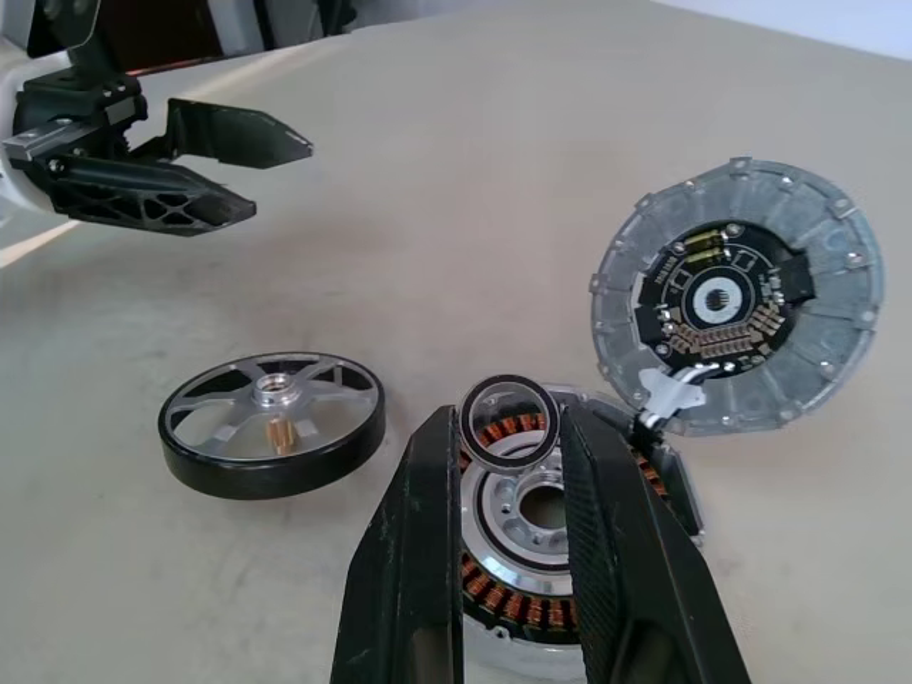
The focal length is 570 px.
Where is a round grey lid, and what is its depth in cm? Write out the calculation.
Pixel: (743, 271)
Endpoints: (684, 182), (787, 420)
Size in the image = √((787 - 684)² + (420 - 182)²) = 259 px
True size ≈ 8.5 cm
Depth = focal length × true size / size in the image = 570 × 8.5 / 259 = 18.7 cm
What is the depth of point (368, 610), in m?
0.061
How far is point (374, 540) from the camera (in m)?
0.070
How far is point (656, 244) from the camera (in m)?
0.200
